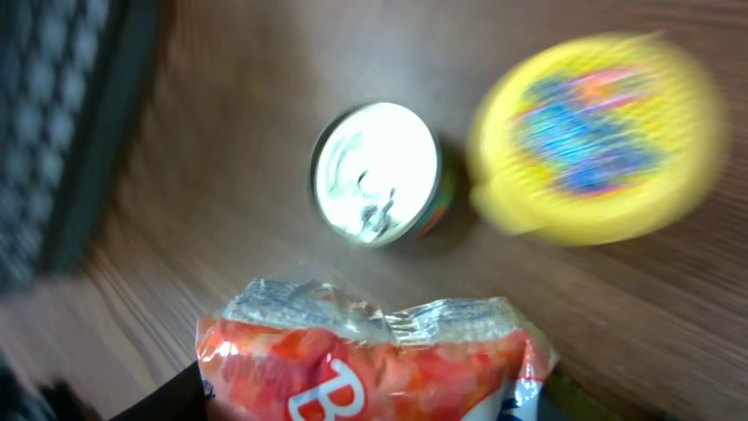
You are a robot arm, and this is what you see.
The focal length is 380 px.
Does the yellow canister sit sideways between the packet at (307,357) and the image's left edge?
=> no
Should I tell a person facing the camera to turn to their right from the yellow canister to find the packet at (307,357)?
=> yes
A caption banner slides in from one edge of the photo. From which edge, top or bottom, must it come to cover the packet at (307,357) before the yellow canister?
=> bottom
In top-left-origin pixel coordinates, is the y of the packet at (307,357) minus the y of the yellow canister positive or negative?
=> positive
